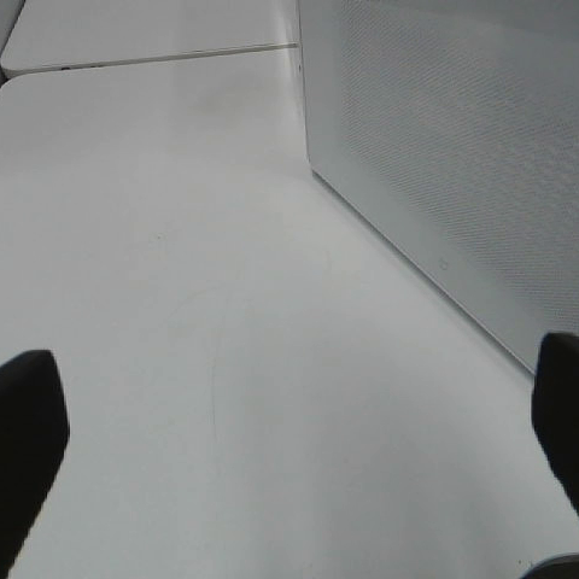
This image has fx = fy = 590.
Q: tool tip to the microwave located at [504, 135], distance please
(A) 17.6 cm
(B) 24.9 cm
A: (B) 24.9 cm
